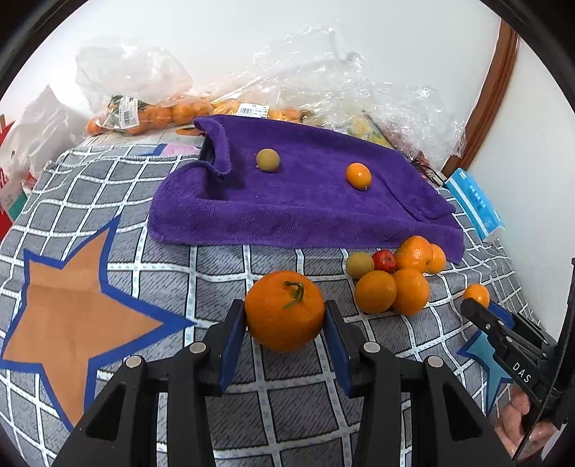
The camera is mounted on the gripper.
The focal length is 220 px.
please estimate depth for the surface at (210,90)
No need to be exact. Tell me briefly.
13 inches from the camera.
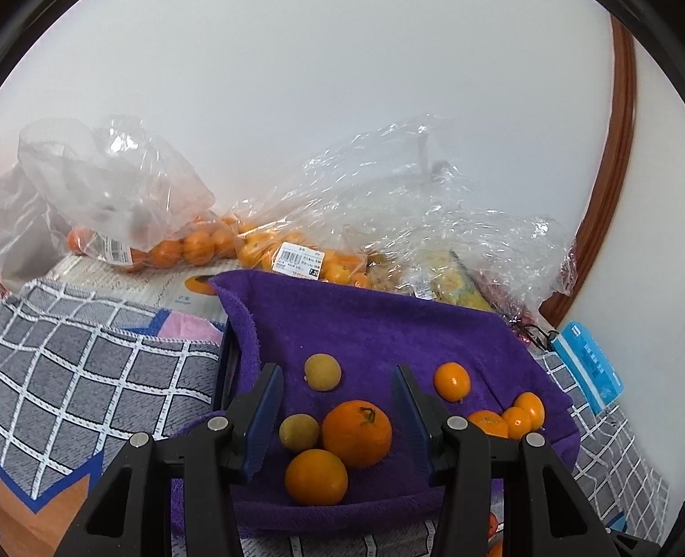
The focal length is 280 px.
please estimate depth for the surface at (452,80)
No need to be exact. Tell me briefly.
12 inches from the camera.
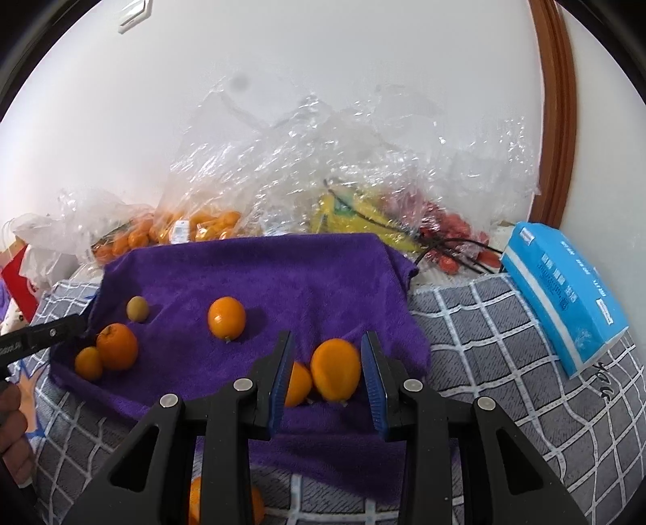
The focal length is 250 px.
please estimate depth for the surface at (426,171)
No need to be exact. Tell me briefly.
9 inches from the camera.
